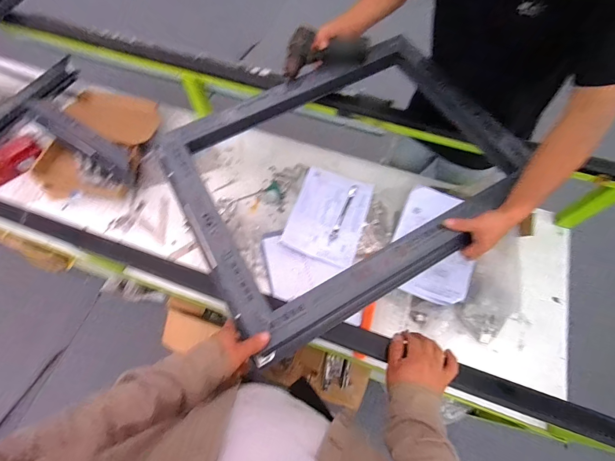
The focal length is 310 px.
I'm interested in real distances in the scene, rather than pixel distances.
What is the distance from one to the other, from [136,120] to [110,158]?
21.0 cm

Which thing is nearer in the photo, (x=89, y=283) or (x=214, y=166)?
(x=214, y=166)

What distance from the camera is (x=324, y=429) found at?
37.2 centimetres

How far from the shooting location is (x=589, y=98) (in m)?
0.52

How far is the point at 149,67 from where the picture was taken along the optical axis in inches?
43.49

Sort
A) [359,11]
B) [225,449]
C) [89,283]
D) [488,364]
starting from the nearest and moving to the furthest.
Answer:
1. [225,449]
2. [359,11]
3. [488,364]
4. [89,283]

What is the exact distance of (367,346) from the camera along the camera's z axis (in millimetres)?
788

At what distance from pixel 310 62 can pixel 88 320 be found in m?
1.45

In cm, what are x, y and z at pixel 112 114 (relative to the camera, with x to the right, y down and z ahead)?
(-66.0, -39.4, 106.1)

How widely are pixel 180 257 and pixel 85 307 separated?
0.87 m

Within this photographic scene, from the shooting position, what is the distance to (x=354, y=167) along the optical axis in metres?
1.02

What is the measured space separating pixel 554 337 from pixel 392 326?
43.8 centimetres

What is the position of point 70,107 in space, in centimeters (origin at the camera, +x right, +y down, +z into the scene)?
(-79.6, -41.5, 105.4)

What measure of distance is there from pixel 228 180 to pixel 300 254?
0.36 metres

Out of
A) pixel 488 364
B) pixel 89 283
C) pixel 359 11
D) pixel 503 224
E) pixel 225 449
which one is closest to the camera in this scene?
pixel 225 449

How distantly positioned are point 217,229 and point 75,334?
49.50 inches

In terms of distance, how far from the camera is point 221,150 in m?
1.06

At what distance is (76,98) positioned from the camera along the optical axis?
110.4 cm

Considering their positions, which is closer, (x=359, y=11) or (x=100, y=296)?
(x=359, y=11)

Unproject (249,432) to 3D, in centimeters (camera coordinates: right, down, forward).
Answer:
(-6.0, 20.7, 32.1)

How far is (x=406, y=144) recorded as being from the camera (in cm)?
104.5

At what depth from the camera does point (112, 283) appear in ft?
3.88

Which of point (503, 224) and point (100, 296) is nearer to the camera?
point (503, 224)
